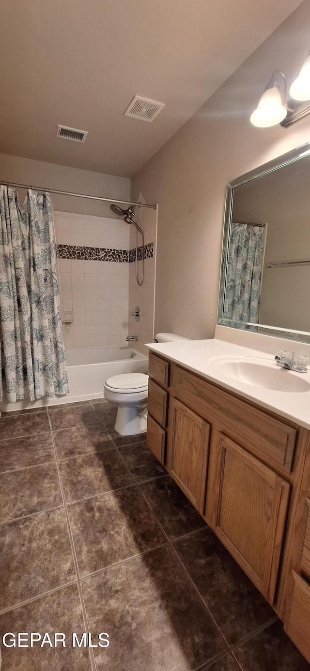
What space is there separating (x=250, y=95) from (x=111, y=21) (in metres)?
0.77

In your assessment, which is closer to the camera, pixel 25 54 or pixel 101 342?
pixel 25 54

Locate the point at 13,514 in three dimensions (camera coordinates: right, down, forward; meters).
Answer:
(-0.70, 0.88, 1.32)

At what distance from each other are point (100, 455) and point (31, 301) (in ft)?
4.50

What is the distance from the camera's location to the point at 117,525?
1.27m

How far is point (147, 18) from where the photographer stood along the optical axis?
4.17ft

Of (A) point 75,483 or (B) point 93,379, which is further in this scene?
(B) point 93,379

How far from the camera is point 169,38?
53.6 inches

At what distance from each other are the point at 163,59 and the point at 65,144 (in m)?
1.27

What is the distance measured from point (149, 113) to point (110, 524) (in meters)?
2.60

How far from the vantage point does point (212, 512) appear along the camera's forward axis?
107 centimetres

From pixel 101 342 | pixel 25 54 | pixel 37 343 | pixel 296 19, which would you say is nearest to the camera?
pixel 296 19

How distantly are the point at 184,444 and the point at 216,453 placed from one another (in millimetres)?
247

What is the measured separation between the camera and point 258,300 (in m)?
1.46

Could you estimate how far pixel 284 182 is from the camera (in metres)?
1.29

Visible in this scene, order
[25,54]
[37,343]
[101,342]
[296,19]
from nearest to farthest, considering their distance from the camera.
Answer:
[296,19] < [25,54] < [37,343] < [101,342]

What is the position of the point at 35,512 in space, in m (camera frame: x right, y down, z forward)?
(-0.60, 0.88, 1.33)

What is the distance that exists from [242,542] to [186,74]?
2.33 m

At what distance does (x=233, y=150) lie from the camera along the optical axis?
1566 mm

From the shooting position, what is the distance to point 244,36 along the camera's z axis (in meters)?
1.33

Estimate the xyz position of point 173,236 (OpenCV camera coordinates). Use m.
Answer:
(0.15, -0.84, 2.26)

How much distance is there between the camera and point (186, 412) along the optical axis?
3.98 ft

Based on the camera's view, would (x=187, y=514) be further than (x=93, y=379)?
No
